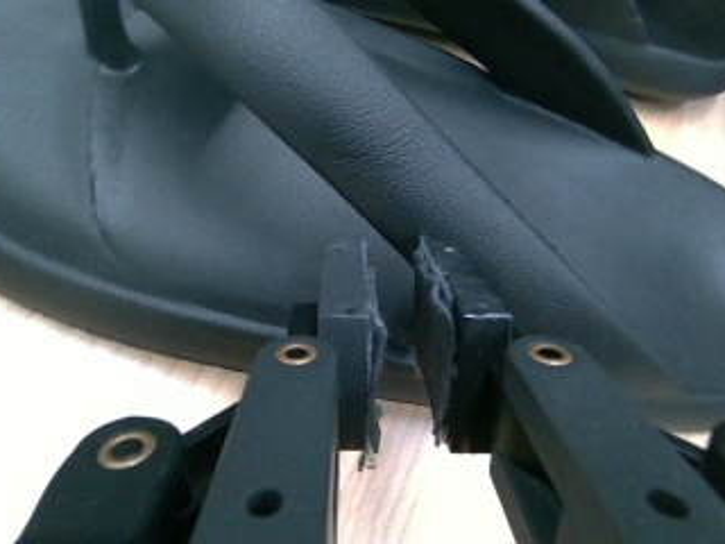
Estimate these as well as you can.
| farther-by the point at (166, 221) vs the point at (359, 302) | 3 centimetres |
| distance camera to the point at (418, 180) | 9 centimetres |
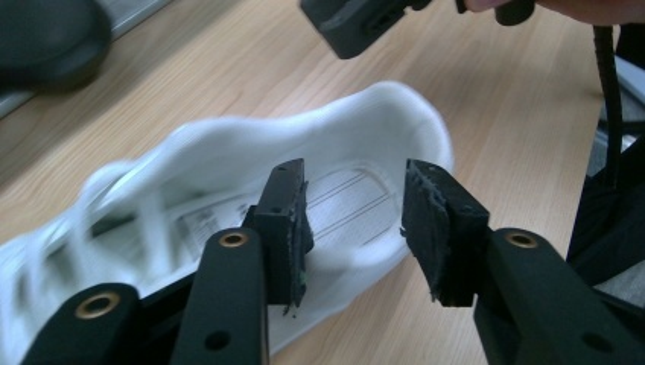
| farther-by the point at (34, 96) vs the point at (356, 304) | 3 centimetres |
| distance camera to the point at (110, 271) | 17 centimetres |
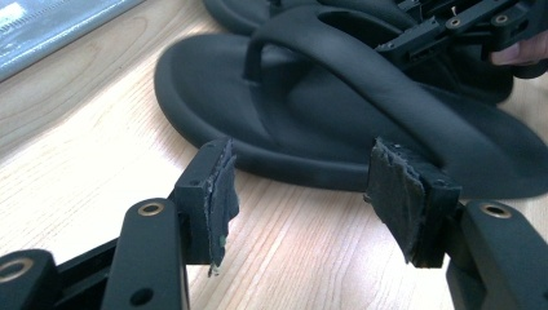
| distance camera to the point at (191, 32) | 21 centimetres |
